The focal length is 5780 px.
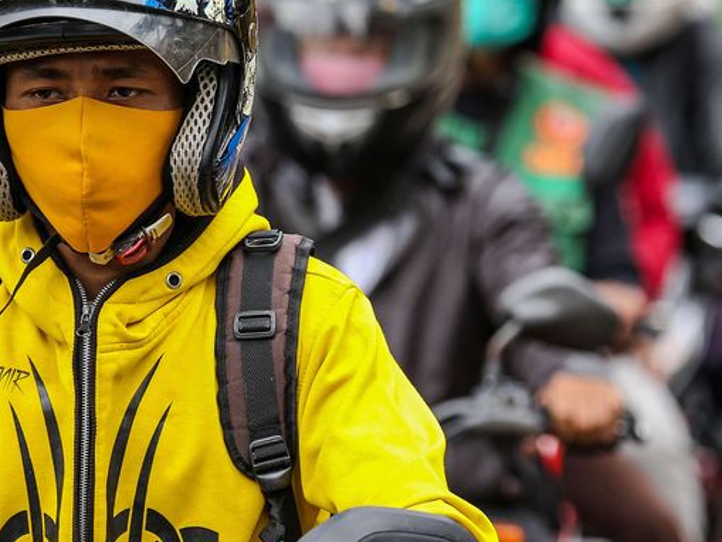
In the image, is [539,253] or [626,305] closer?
[539,253]

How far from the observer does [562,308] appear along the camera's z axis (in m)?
9.27

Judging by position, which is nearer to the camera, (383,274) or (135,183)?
(135,183)

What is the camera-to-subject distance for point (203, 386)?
23.3 feet

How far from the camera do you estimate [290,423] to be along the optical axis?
23.4 ft

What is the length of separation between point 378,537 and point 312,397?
0.88 metres

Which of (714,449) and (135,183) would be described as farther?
(714,449)

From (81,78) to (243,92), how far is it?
1.13 ft

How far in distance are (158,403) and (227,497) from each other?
15 centimetres

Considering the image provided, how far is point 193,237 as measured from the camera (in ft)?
23.8

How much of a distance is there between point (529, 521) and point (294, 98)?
3.11 feet

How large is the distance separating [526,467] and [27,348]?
3910 mm

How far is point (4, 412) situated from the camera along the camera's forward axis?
23.3 feet

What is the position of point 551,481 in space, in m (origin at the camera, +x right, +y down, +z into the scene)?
(0.37, 0.41, 11.32)

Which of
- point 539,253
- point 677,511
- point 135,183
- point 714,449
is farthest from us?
point 714,449

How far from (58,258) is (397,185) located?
3.82 meters

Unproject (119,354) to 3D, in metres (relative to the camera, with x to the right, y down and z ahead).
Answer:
(-0.29, 0.10, 7.04)

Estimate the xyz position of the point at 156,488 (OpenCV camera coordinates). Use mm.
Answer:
(-248, 264, 7016)

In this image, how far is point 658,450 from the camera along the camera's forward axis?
13.0m

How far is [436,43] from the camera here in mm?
11208

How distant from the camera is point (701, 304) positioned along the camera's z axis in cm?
1515

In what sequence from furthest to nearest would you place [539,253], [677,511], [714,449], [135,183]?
[714,449]
[677,511]
[539,253]
[135,183]

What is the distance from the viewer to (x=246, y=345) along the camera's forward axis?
7124 millimetres
